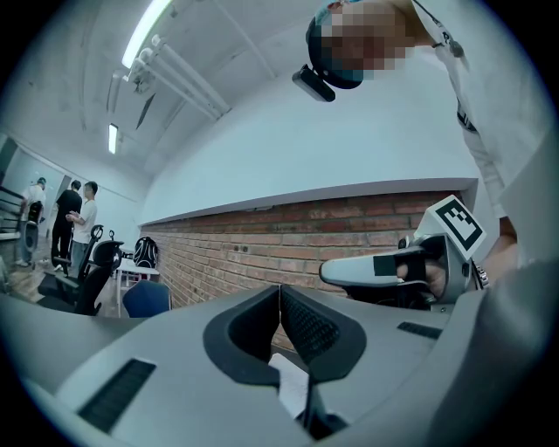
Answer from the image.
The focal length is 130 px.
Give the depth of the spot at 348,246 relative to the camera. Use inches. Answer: Approximately 19.5 in.
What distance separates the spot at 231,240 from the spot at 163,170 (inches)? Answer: I get 124.2 in.
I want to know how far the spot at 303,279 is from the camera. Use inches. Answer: Roughly 21.0 in.
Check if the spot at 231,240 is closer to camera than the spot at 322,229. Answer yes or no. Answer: No
